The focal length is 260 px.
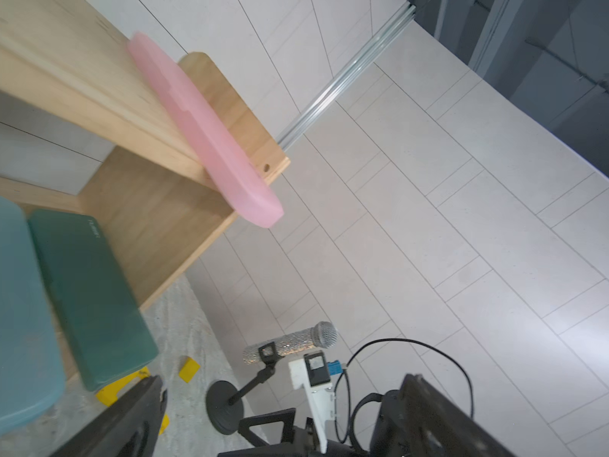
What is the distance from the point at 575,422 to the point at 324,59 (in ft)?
2.919

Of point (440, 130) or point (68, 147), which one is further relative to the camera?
point (440, 130)

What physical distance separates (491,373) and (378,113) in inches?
24.98

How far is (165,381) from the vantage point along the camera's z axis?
49.5 cm

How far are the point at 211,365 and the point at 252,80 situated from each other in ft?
2.092

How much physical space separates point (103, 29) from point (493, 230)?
29.30 inches

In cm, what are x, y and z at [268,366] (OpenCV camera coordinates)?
(-8.4, 29.1, 55.7)

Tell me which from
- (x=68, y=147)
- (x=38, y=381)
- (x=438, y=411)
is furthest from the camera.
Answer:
(x=68, y=147)

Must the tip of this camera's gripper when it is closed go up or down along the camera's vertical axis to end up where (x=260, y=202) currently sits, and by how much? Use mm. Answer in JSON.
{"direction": "up", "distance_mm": 72}

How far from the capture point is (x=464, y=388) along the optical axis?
593 mm

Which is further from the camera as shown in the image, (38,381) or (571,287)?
(571,287)

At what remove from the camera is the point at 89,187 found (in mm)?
335

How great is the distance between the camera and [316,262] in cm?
71.2

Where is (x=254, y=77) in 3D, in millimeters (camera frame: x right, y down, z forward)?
(-109, -297, 545)

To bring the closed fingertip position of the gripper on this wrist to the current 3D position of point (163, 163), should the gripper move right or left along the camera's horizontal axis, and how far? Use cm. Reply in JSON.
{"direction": "left", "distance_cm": 8.6}

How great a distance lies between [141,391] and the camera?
3.01 inches

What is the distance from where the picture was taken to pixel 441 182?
65.6 centimetres

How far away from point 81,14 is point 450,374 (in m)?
0.810

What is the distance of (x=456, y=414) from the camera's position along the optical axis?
0.070 meters

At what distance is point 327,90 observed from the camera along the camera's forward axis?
70.9cm

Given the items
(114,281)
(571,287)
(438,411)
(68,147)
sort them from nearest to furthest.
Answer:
(438,411)
(114,281)
(68,147)
(571,287)

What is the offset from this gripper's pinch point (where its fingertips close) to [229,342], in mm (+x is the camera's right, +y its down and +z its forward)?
(-226, 273, 660)

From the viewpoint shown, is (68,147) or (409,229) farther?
(409,229)

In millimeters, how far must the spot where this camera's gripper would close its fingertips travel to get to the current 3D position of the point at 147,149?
144

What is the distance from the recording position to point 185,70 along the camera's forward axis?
0.301 meters

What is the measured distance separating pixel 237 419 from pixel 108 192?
543 millimetres

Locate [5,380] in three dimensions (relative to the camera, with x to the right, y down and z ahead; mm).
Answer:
(-221, 104, 165)
